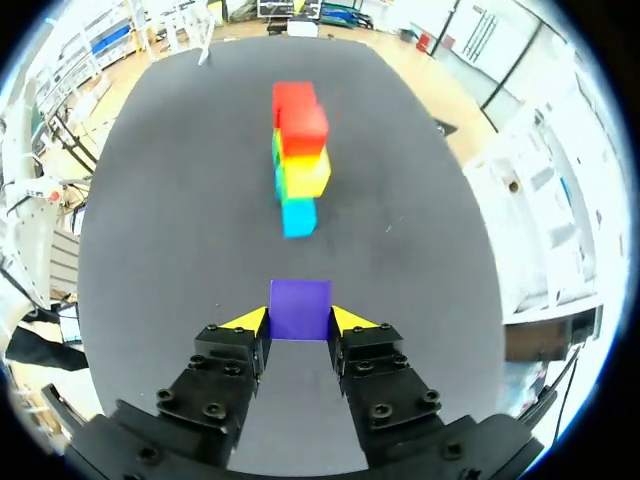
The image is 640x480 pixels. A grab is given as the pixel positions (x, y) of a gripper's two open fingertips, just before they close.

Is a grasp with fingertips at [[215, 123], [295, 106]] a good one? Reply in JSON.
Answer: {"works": false, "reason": "finger_hits_object"}

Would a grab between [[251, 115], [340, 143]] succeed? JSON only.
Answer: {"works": true}

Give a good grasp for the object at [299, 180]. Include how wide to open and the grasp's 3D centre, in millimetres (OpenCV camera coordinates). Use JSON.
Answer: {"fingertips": [[264, 142], [328, 136]], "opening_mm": 54, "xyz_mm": [-7, -78, 163]}

